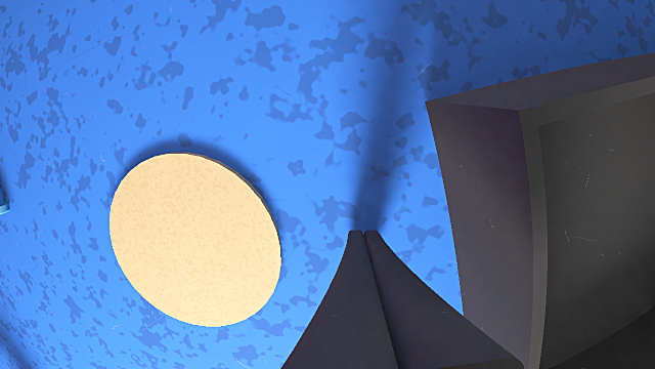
Can you see whether the coaster @ (x=195, y=239) or point (x=116, y=342) is farther from the camera?

point (x=116, y=342)

Can you see whether point (x=282, y=205) or point (x=233, y=345) is farther from the camera?

point (x=233, y=345)

Looking at this photo, what's the depth of the bin @ (x=580, y=212) (cm)? Digits only.

14.4

How far back from the lens is point (x=591, y=220) (cm)? Digits only.

14.6

what depth is point (x=368, y=151) at
(Unit: cm) Digits only.

14.2

For this image, determine the depth of point (x=53, y=58). (Unit: cm) Digits only.

13.0

Please determine how far apart point (x=150, y=334) and the bin @ (x=580, y=212) are. (Unit: cm) Digits only.

26.2

Where along the depth axis is point (x=150, y=334), counting from the camera (cm)? Digits only.

17.3

